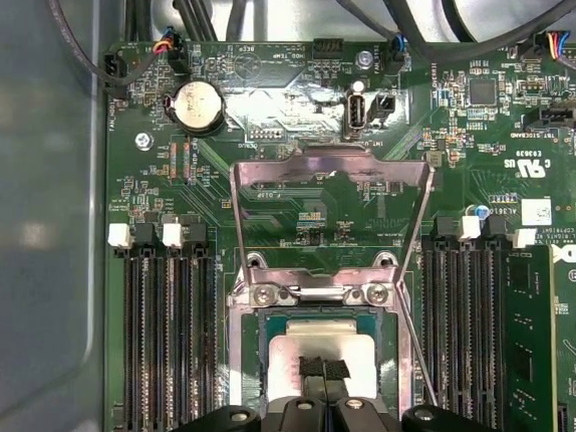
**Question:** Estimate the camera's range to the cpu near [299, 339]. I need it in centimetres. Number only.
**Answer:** 16.0

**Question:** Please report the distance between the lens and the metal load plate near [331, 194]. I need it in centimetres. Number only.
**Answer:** 17.1

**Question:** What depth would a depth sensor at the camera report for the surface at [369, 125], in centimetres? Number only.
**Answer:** 17.3

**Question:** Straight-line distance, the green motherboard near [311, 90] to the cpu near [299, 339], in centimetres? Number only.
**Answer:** 10.6

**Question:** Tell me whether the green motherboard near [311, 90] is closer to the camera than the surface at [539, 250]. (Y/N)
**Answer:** N

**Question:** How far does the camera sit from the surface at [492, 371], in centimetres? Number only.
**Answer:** 16.3

